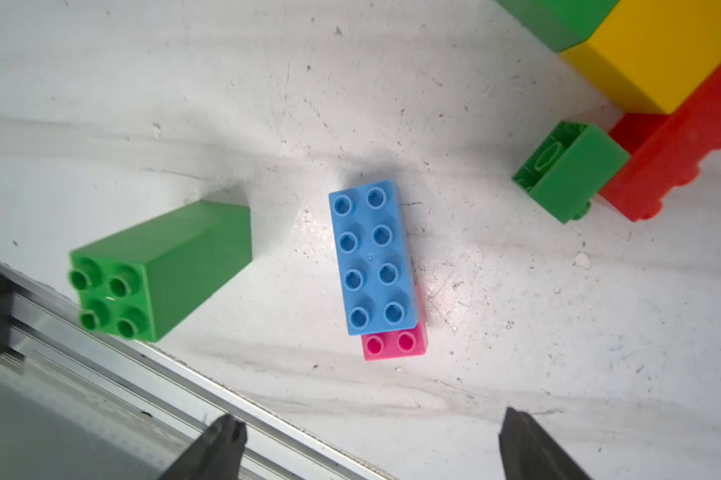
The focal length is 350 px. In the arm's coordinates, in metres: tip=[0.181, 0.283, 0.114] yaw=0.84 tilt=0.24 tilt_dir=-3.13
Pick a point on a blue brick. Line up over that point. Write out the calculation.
Blue brick: at (370, 233)
Where the gripper would land: (397, 319)
Offset right in the picture ≈ -0.015 m
Offset up in the picture ≈ 0.033 m
Picture right, in the arm's axes = (cos(yaw), sin(yaw)) = (cos(0.84), sin(0.84)) = (0.667, 0.745)
Picture up, in the arm's axes = (-sin(yaw), cos(yaw)) = (-0.745, 0.667)
Move = offset right · picture right + offset up · picture up = -0.015 · (0.667, 0.745) + 0.033 · (-0.745, 0.667) = (-0.035, 0.011) m
New position = tip + move = (0.181, 0.283) + (-0.035, 0.011) = (0.146, 0.294) m
Distance to move = √((-0.035)² + 0.011²) = 0.037 m
Lined up already (within 0.02 m)? 0.037 ≥ 0.02, so no
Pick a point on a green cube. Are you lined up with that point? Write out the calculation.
Green cube: at (143, 276)
Where the gripper would land: (397, 319)
Offset right in the picture ≈ -0.088 m
Offset up in the picture ≈ 0.027 m
Picture right, in the arm's axes = (cos(yaw), sin(yaw)) = (cos(0.84), sin(0.84)) = (0.667, 0.745)
Picture up, in the arm's axes = (-sin(yaw), cos(yaw)) = (-0.745, 0.667)
Move = offset right · picture right + offset up · picture up = -0.088 · (0.667, 0.745) + 0.027 · (-0.745, 0.667) = (-0.079, -0.048) m
New position = tip + move = (0.181, 0.283) + (-0.079, -0.048) = (0.102, 0.235) m
Distance to move = √((-0.079)² + (-0.048)²) = 0.092 m
Lined up (within 0.02 m)? 0.092 ≥ 0.02, so no
